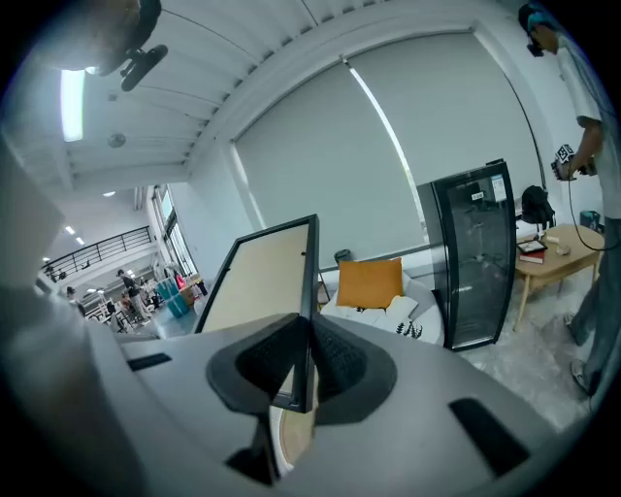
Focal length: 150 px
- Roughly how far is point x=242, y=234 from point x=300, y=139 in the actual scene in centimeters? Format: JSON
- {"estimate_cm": 136.1}
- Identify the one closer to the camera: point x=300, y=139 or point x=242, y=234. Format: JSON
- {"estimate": "point x=300, y=139"}
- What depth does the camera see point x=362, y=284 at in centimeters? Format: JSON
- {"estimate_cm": 112.2}
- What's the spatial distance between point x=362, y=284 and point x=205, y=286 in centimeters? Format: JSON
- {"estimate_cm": 249.9}
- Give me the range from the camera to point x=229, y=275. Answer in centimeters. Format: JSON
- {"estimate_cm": 16.6}
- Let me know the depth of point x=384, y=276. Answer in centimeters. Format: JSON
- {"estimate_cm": 105.1}
